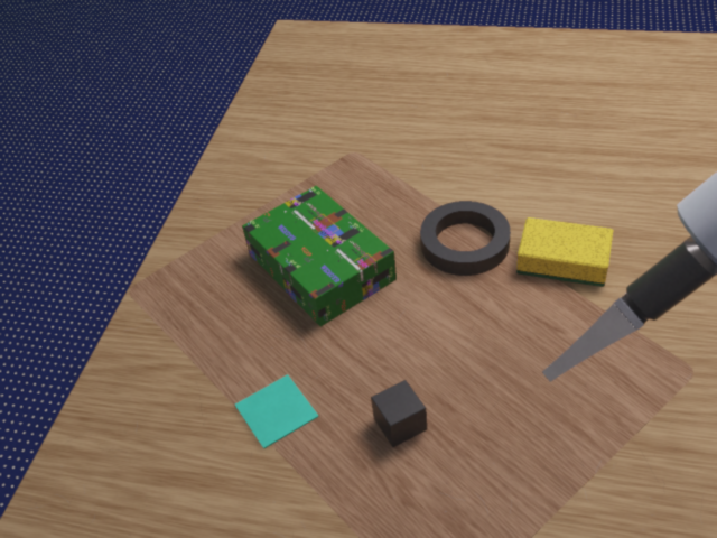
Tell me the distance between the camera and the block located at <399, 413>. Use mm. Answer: 828 millimetres.
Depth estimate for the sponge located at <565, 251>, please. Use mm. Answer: 973 millimetres.
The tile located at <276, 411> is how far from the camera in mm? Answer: 890 millimetres.
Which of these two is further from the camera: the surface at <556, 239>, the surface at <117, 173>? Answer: The surface at <117, 173>.
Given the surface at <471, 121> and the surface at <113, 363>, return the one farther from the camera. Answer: The surface at <471, 121>.
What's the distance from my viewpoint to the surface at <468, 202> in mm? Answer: 1068 millimetres.
